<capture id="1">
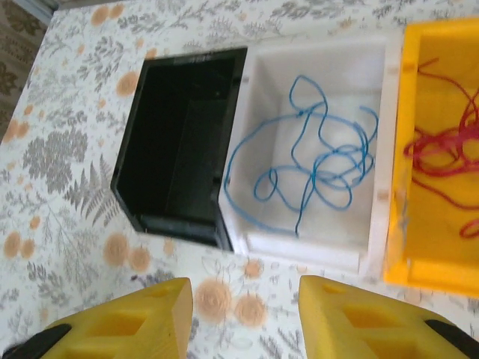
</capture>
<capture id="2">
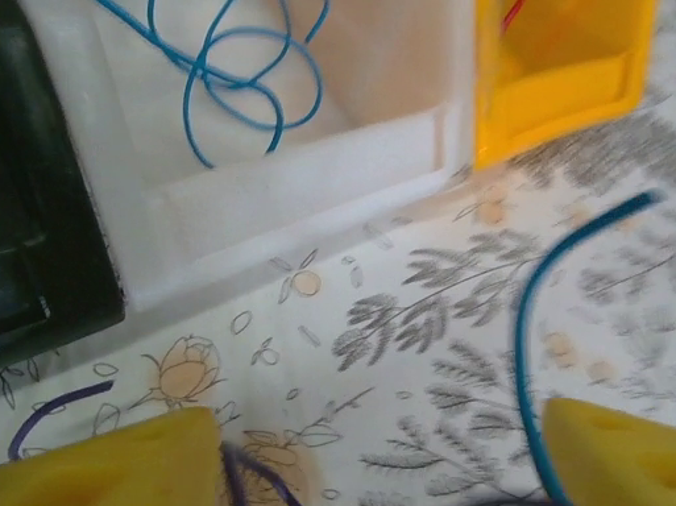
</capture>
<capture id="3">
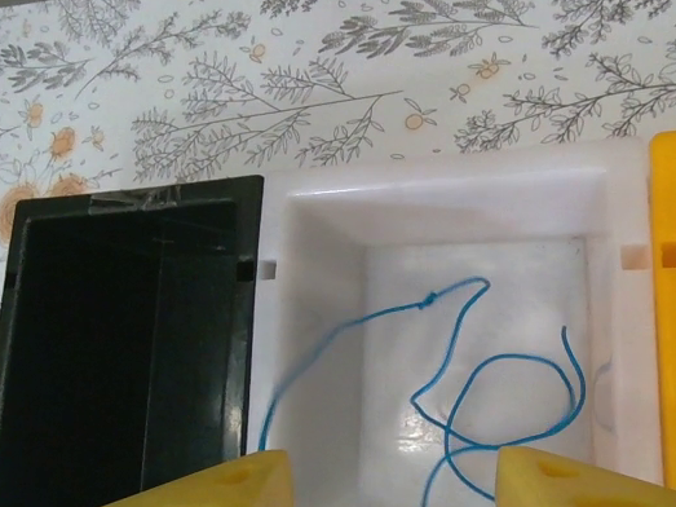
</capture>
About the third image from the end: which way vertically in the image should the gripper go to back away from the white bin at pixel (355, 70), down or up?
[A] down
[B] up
A
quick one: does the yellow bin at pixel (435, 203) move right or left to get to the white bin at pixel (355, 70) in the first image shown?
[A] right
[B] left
B
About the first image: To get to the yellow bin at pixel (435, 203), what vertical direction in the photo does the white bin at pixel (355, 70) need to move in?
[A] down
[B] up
A
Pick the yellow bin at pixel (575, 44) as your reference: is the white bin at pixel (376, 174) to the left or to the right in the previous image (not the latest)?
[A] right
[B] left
B
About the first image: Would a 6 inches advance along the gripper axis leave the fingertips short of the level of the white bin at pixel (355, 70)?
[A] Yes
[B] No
A
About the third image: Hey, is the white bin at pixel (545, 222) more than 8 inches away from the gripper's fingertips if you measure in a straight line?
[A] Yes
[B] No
B
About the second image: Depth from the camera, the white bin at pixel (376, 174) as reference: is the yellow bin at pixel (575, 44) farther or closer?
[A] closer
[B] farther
B
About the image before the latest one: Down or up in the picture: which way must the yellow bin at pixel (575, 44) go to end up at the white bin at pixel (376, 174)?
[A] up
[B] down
B
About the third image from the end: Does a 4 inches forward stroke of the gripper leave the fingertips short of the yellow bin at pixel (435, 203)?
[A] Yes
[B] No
A
